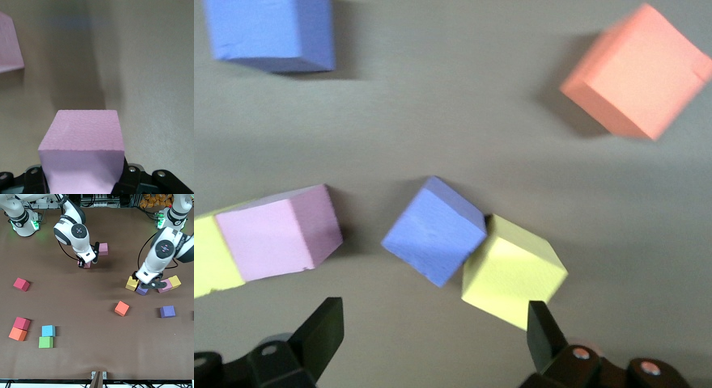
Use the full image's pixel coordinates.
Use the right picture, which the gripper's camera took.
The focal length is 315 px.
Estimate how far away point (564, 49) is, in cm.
26.0
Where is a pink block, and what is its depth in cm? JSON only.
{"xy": [279, 233], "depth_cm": 24.3}
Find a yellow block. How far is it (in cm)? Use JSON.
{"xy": [514, 271], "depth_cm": 24.0}
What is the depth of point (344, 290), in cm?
32.0
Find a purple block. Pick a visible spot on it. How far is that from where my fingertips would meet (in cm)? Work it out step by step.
Where the fingertips would meet: pixel (435, 316), depth ~ 16.4 cm
Purple block: pixel (434, 230), depth ~ 23.8 cm
Ahead = object depth - fingertip depth = 23.8 - 16.4 = 7.4 cm
Right of the fingertips ~ -0.5 cm
Down from the fingertips ~ -3.7 cm
Straight-line distance = sqrt(ahead**2 + right**2 + down**2) = sqrt(7.4**2 + (-0.5)**2 + (-3.7)**2) = 8.3 cm
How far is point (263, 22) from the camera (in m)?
0.209
